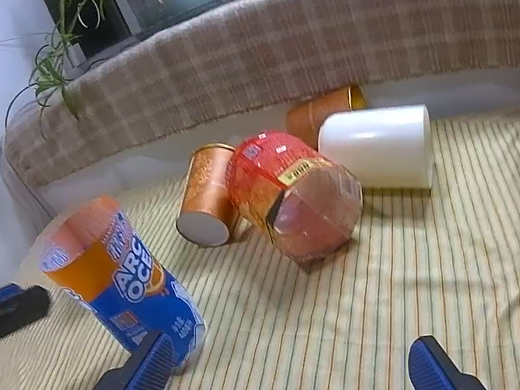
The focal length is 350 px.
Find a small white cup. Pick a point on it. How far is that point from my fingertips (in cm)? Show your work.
Where the fingertips would meet: at (289, 335), depth ~ 12.9 cm
Small white cup: at (383, 146), depth ~ 27.1 cm
Forward = object depth - fingertip depth = 27.1 - 12.9 = 14.2 cm
Right of the fingertips ~ 7.7 cm
Down from the fingertips ~ -11.2 cm
Straight-line distance = sqrt(forward**2 + right**2 + down**2) = sqrt(14.2**2 + 7.7**2 + (-11.2)**2) = 19.7 cm
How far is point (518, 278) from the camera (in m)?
0.203
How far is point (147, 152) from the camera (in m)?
0.473
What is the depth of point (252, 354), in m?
0.237
